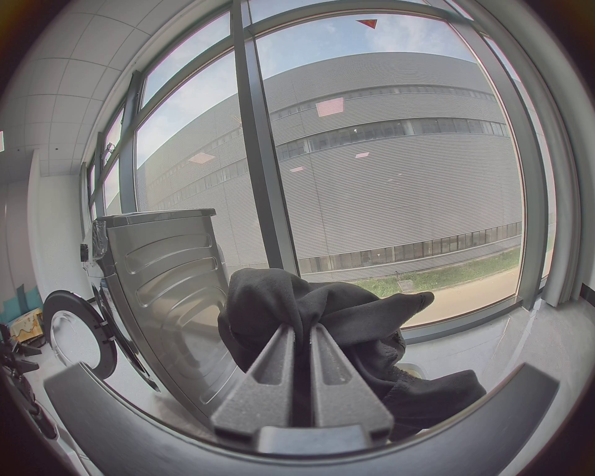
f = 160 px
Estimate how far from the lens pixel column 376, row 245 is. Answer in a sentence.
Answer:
The camera sees pixel column 376, row 245 at a depth of 63.7 centimeters.
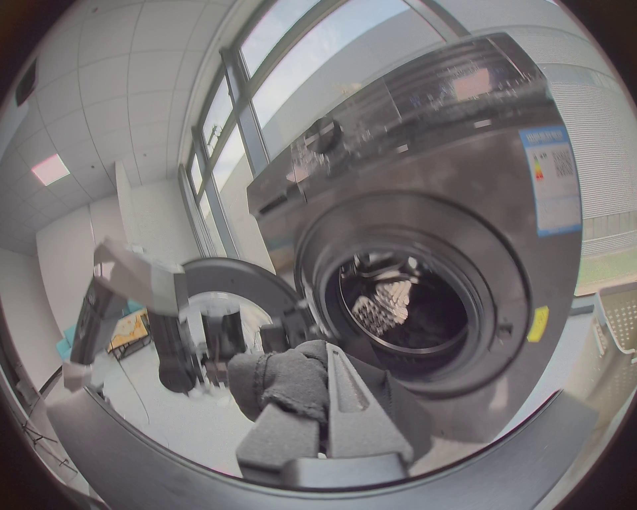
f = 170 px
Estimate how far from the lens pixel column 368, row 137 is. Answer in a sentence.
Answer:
The camera sees pixel column 368, row 137 at a depth of 18.5 centimeters.
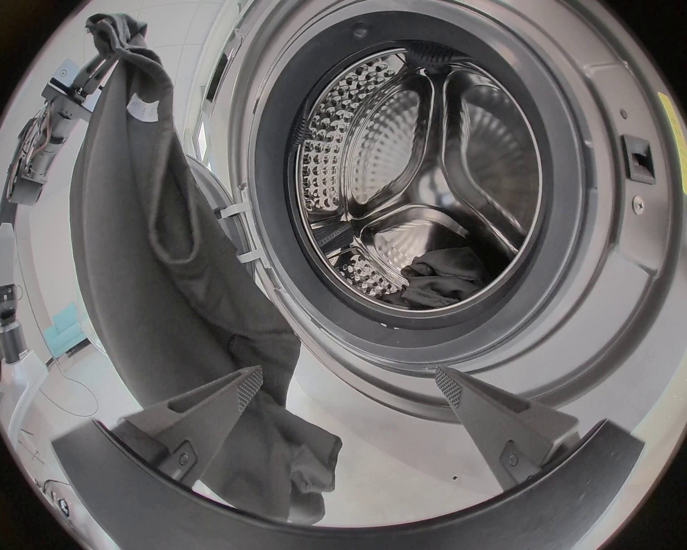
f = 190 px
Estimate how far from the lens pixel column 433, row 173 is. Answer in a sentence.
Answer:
The camera sees pixel column 433, row 173 at a depth of 31.3 centimeters.
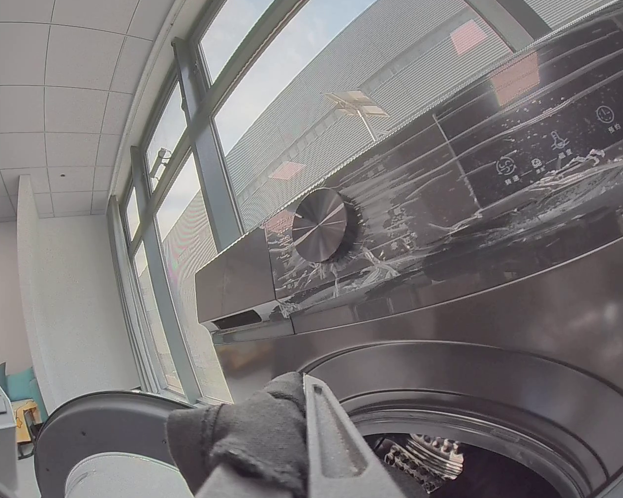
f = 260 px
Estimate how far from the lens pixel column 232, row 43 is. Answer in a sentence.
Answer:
The camera sees pixel column 232, row 43 at a depth of 135.3 centimeters.
